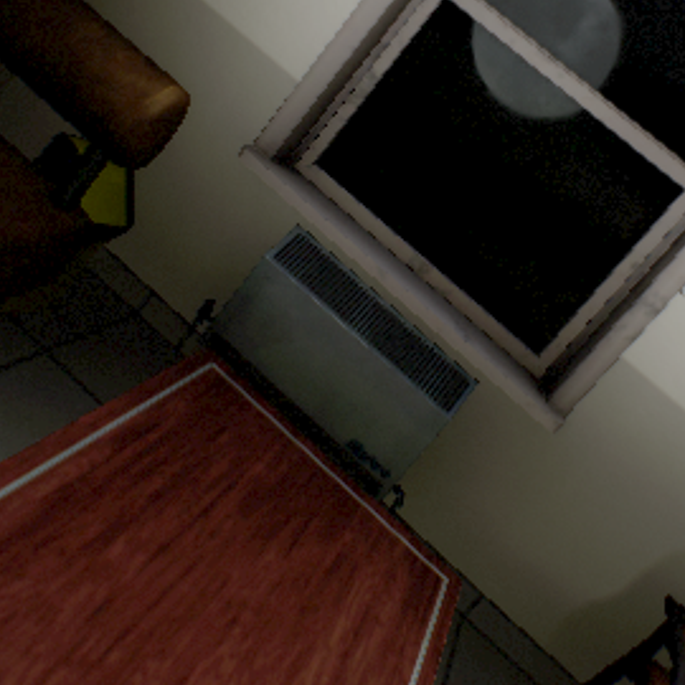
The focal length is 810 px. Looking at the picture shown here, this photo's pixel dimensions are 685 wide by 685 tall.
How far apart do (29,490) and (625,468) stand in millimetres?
1865

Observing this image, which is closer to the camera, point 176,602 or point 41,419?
point 176,602

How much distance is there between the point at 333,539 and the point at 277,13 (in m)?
1.70

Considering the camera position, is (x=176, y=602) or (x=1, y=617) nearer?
(x=1, y=617)

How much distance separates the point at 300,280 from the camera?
2.68 m

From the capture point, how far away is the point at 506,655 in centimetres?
290

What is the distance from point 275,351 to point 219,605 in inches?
53.1

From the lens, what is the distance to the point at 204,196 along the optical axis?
2.84 meters

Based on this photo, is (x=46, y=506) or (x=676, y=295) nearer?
(x=46, y=506)

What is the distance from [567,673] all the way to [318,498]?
4.76ft

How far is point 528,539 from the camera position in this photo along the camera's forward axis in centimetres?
279

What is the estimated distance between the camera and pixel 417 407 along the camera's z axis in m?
2.66

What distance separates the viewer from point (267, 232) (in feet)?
9.19

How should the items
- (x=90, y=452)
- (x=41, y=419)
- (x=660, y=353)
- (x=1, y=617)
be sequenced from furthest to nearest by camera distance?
(x=660, y=353) → (x=41, y=419) → (x=90, y=452) → (x=1, y=617)

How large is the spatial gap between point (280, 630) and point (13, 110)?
7.37ft

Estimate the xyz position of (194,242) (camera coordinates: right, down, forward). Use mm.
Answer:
(-507, -368, 2890)

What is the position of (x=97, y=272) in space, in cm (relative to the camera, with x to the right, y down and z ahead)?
(-86, -27, 301)

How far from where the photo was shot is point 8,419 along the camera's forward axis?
2275 mm

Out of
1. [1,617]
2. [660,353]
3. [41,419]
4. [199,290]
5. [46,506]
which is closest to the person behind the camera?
[1,617]

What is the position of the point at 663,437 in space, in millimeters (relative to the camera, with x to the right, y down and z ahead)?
(1013, 285, 2575)

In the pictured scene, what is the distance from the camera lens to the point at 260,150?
8.89ft

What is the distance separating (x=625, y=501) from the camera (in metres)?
2.66

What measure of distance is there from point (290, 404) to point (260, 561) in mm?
1201
